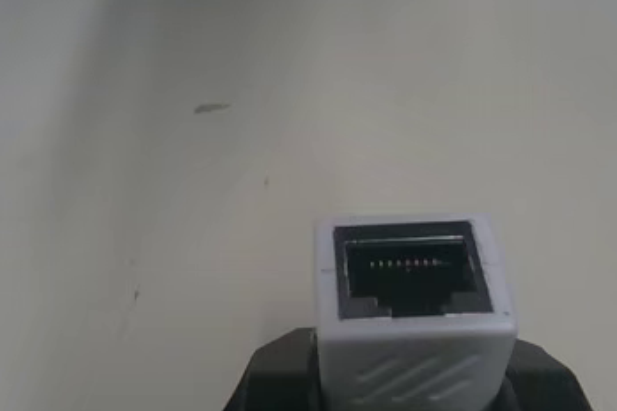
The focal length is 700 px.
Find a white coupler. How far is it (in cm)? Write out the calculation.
Location: (410, 339)
Edge pixels: (320, 357), (512, 351)
Size in the image = sqrt((512 - 320)**2 + (357 - 351)**2) = 192 px
True size ~ 2.0 cm
Distance = focal length * true size / size in the image = 700 * 2.0 / 192 = 7.3 cm
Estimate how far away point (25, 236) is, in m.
0.121
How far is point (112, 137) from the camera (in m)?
0.137
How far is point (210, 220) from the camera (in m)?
0.125
